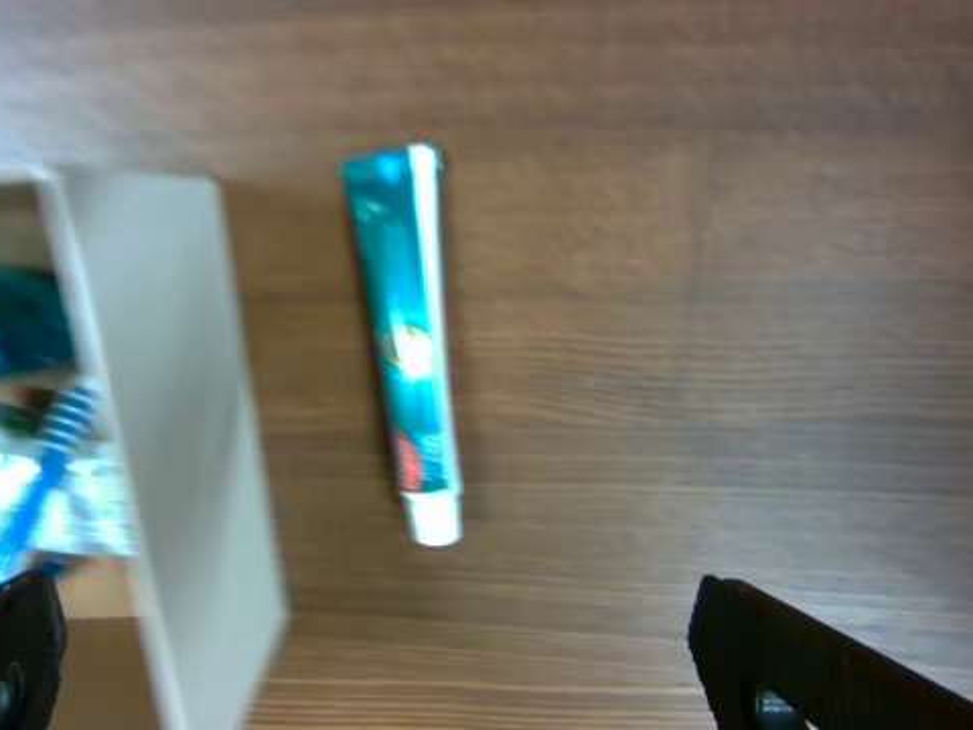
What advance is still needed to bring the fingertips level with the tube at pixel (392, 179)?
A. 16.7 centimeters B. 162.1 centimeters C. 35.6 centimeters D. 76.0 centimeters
A
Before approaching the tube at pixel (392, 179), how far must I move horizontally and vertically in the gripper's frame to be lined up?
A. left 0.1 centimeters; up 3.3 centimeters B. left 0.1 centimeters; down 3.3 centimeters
A
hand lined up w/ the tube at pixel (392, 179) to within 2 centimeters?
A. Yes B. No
B
